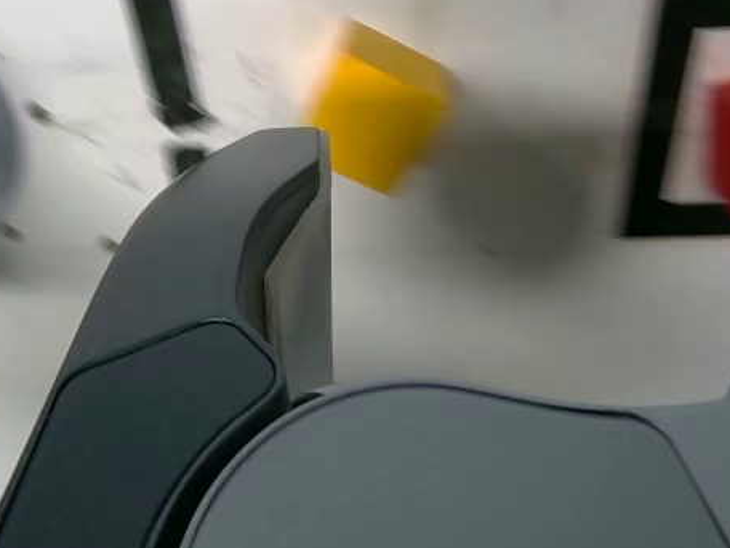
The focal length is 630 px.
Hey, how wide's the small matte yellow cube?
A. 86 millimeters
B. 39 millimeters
B.
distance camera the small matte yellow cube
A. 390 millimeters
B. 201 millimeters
B.
